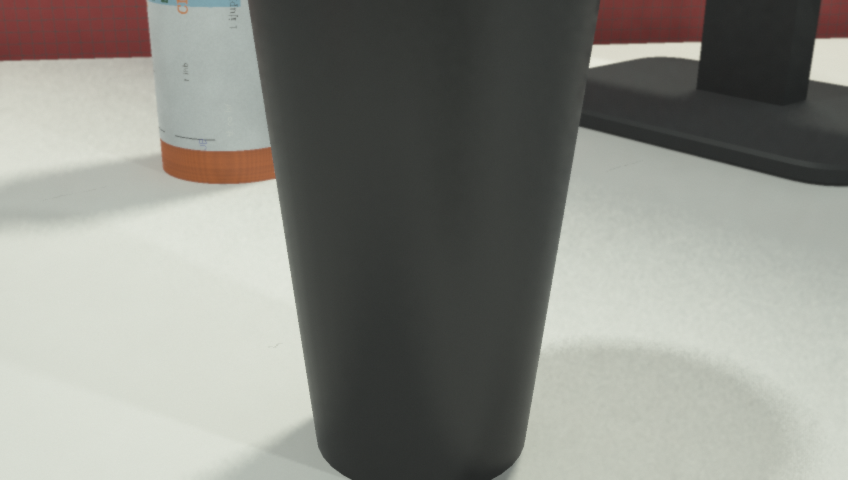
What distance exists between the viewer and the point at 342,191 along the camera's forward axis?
187 mm

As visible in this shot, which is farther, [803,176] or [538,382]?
[803,176]

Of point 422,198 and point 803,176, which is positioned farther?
point 803,176

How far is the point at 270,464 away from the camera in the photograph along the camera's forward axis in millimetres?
227

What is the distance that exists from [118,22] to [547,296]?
598 mm

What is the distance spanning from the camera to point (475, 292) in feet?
0.639

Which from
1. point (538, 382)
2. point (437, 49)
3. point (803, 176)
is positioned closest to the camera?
point (437, 49)

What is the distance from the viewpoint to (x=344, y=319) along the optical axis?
0.201 metres

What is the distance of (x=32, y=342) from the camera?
0.928ft

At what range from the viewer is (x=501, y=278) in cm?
19.6

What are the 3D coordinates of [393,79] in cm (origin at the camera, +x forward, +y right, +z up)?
(17.3, -0.5, 2.9)

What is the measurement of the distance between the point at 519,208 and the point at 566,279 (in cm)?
14.2

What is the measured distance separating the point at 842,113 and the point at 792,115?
29mm

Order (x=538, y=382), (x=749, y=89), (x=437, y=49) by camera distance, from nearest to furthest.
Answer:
(x=437, y=49) → (x=538, y=382) → (x=749, y=89)

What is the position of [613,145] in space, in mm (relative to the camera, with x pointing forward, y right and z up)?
(486, 95, 47)

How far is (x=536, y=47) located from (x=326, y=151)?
0.144 feet

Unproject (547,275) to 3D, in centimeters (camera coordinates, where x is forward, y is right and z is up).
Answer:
(21.0, 2.7, -0.8)

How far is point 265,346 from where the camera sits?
0.924ft

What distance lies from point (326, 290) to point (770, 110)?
38.3 centimetres

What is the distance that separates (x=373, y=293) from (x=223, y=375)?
0.088 meters

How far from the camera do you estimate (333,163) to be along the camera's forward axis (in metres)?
0.185

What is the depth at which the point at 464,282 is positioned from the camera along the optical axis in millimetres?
193
